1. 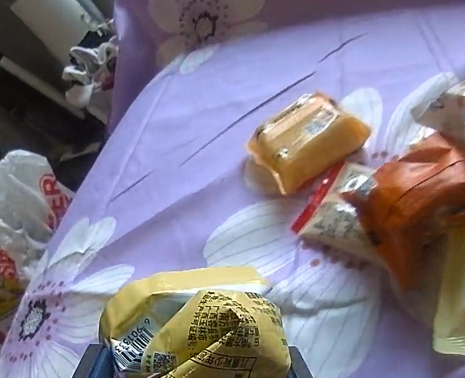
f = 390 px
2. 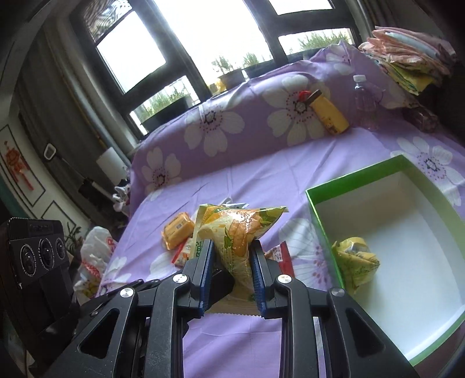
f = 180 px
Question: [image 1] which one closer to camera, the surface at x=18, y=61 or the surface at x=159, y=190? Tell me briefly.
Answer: It looks like the surface at x=159, y=190 is nearer.

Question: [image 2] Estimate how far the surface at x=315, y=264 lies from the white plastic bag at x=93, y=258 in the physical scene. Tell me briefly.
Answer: The distance is about 88.4 centimeters.

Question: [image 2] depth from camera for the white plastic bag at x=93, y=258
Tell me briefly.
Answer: The depth is 62.1 centimeters.

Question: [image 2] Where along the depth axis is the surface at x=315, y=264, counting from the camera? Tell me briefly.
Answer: It's 22.9 centimeters away.

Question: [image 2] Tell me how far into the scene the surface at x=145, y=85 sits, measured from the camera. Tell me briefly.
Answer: Looks like 100.8 centimeters.

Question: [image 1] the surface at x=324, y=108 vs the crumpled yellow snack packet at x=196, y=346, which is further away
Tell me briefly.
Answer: I think the surface at x=324, y=108.

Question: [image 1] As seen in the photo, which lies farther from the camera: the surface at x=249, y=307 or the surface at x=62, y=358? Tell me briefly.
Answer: The surface at x=62, y=358 is further away.

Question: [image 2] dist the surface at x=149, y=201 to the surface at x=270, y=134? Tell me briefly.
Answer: Best guess: 49.2 centimeters.

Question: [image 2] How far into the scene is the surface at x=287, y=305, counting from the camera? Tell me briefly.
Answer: Roughly 6.4 centimeters from the viewpoint.

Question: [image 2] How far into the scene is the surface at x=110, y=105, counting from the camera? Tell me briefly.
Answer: Maybe 102.8 centimeters.

